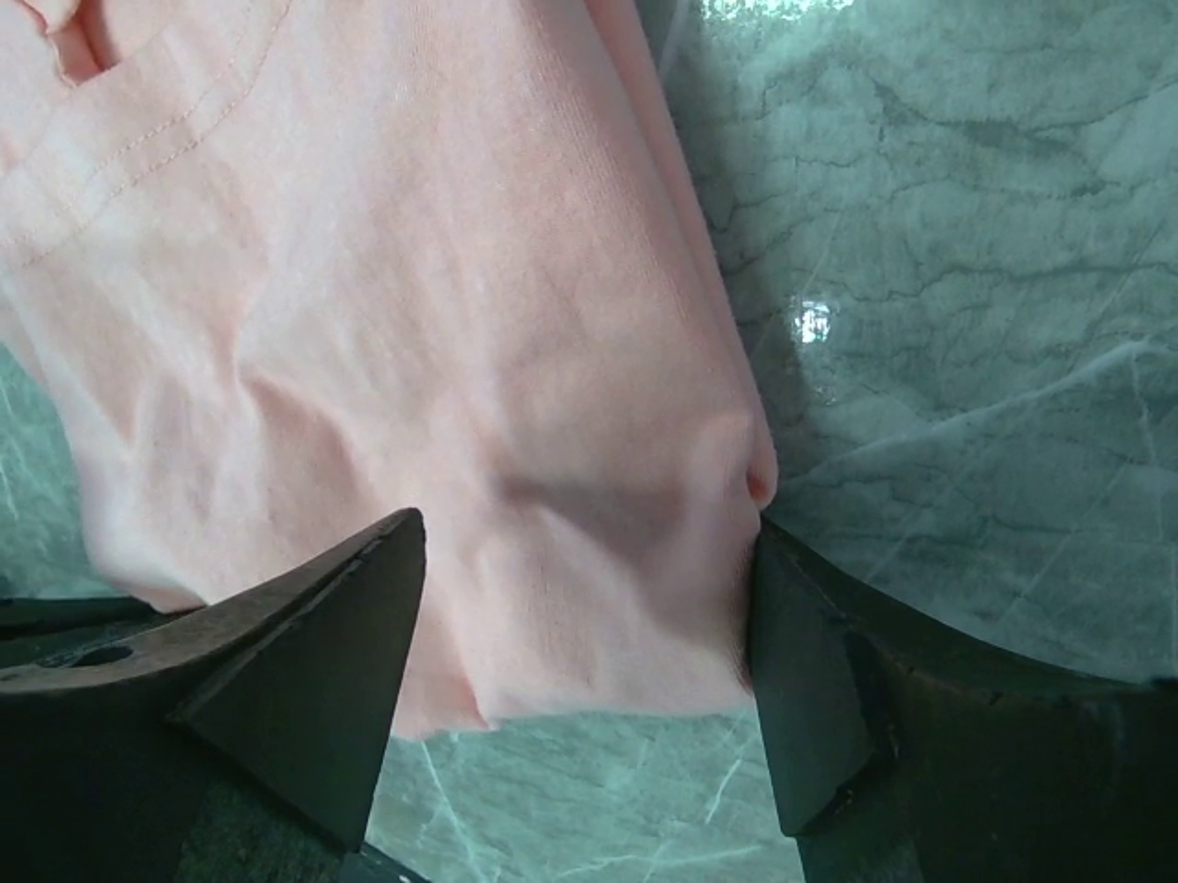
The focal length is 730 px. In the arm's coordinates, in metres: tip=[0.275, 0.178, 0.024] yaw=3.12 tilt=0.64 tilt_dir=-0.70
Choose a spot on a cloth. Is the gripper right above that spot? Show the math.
Cloth: pixel (354, 262)
Spot straight below the gripper: (583, 522)
Error right in the image ≈ -0.057 m
Error up in the image ≈ 0.047 m
Image right, in the arm's axes = (cos(yaw), sin(yaw)) = (cos(3.12), sin(3.12)) = (-1.000, 0.022)
Image up, in the arm's axes = (-sin(yaw), cos(yaw)) = (-0.022, -1.000)
Move = error right · image right + error up · image up = -0.057 · (-1.000, 0.022) + 0.047 · (-0.022, -1.000) = (0.056, -0.048) m
Goal = tip + move = (0.275, 0.178) + (0.056, -0.048) = (0.331, 0.130) m
Length of the move = √(0.056² + (-0.048)²) = 0.074 m
Lined up (within 0.02 m)? 0.074 ≥ 0.02, so no
